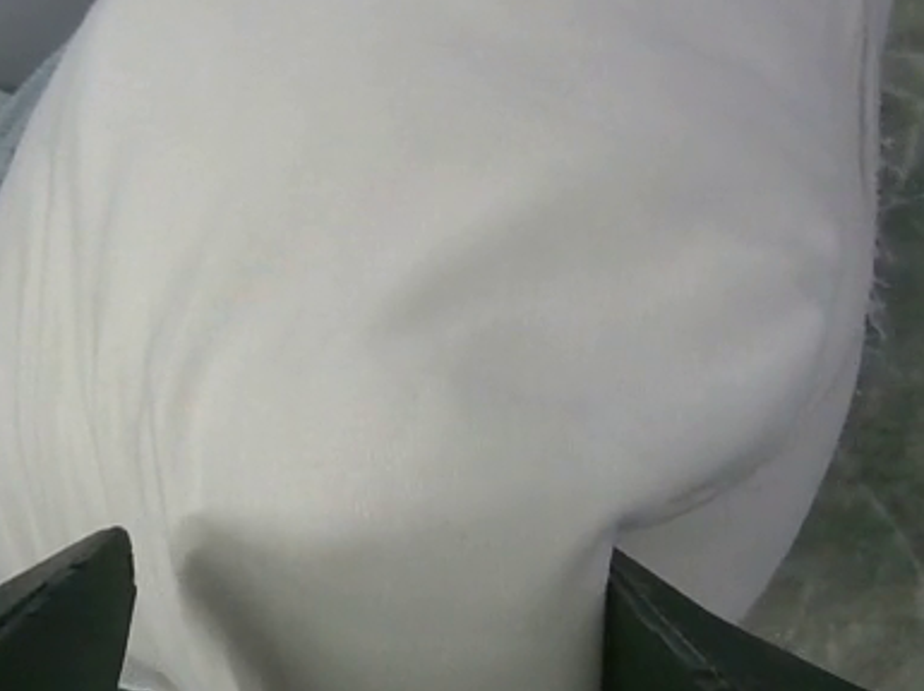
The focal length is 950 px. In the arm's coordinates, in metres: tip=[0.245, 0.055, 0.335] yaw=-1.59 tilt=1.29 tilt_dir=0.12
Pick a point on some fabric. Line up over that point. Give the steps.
Fabric: at (423, 262)
Spot straight below the gripper: (343, 553)
Gap right in the image ≈ 0.020 m
Gap up in the image ≈ 0.040 m
Image right, in the arm's axes = (cos(yaw), sin(yaw)) = (cos(-1.59), sin(-1.59)) = (-0.019, -1.000)
Image up, in the arm's axes = (-sin(yaw), cos(yaw)) = (1.000, -0.019)
Move = gap right * image right + gap up * image up = 0.020 * (-0.019, -1.000) + 0.040 * (1.000, -0.019) = (0.040, -0.021) m
Target = tip + move = (0.245, 0.055) + (0.040, -0.021) = (0.285, 0.034) m
Length of the move = sqrt(0.040^2 + (-0.021)^2) = 0.045 m
Already lined up (within 0.02 m)? 0.045 >= 0.02, so no
